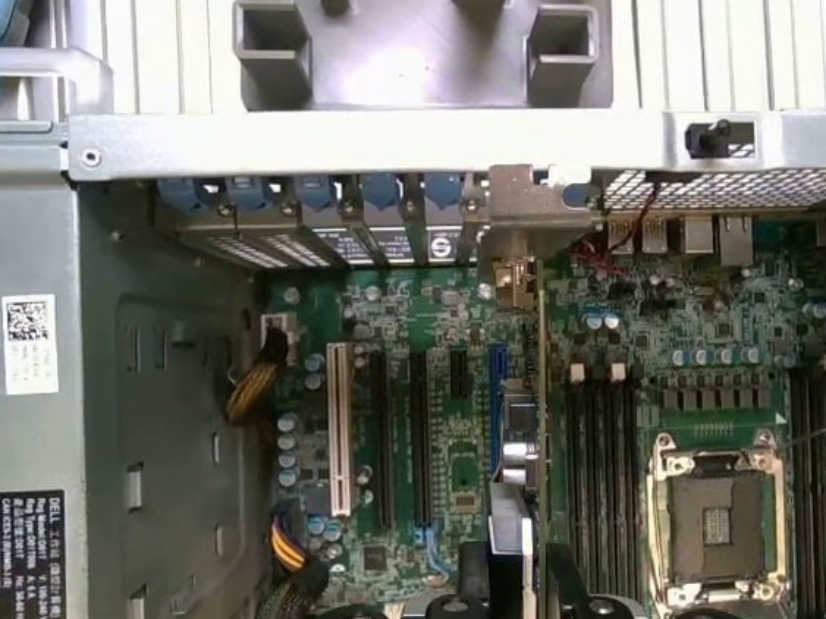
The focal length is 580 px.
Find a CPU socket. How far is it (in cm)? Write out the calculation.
Position in the image: (715, 522)
Edges: (649, 529), (786, 524)
Apparent span = √((786 − 649)² + (529 − 524)²) = 137 px
Actual span ≈ 7.6 cm
Depth = focal length × actual span / apparent span = 580 × 7.6 / 137 = 32.2 cm
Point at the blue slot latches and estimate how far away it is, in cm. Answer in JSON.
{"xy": [379, 197], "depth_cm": 18.4}
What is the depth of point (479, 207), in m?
0.196
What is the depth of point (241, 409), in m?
0.233
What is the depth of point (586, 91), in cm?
32.8
